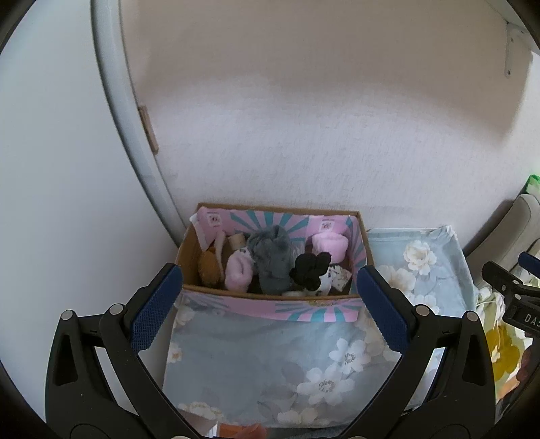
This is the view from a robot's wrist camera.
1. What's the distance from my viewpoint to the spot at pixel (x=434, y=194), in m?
0.343
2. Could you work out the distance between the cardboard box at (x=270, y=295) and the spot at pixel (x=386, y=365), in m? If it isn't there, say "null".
0.262
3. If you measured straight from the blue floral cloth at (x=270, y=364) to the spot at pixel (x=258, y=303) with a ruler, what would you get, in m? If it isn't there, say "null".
0.118
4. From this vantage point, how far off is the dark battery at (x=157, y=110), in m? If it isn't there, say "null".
null
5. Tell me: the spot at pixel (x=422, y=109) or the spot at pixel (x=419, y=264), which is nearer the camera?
spot at pixel (x=422, y=109)
